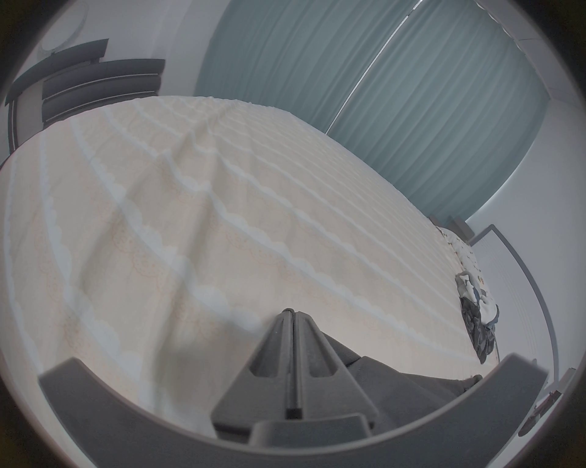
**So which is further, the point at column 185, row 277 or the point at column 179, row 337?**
point at column 185, row 277

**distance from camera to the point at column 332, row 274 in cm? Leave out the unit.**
17.5

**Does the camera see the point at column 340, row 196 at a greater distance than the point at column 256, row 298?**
yes

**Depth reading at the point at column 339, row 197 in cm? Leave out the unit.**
32.7

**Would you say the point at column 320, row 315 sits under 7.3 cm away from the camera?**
no

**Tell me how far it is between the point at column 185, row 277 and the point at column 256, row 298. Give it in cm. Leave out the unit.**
5.5

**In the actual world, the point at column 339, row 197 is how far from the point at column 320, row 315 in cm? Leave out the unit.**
25.6

